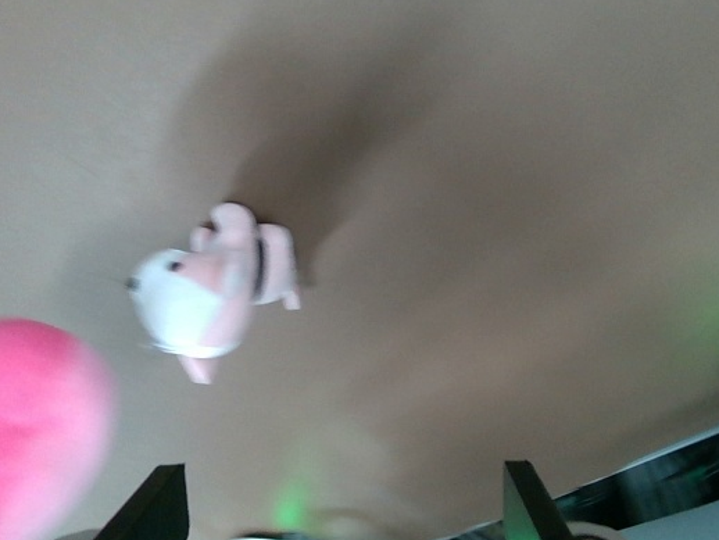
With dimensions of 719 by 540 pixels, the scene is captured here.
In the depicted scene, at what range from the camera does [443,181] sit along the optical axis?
563mm

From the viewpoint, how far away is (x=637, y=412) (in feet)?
2.452

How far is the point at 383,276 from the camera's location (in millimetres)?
647

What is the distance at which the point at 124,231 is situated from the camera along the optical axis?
64.6 cm

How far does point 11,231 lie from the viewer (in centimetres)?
66.3

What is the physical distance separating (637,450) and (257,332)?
1.967 feet

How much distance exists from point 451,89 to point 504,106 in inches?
2.10

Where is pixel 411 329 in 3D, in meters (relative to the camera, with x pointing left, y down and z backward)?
(-0.068, 0.077, -0.695)

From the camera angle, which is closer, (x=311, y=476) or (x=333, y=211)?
(x=333, y=211)

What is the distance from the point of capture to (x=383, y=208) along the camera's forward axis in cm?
59.0

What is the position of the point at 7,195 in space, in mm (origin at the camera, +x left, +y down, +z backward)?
(406, -87, -632)

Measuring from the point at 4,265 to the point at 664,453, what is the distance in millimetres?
967

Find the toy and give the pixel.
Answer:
[10,425]

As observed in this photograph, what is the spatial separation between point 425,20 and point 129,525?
1.509 ft

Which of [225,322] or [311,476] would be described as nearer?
[225,322]

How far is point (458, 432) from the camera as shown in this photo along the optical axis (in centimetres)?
81.2

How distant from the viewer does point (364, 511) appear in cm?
97.5
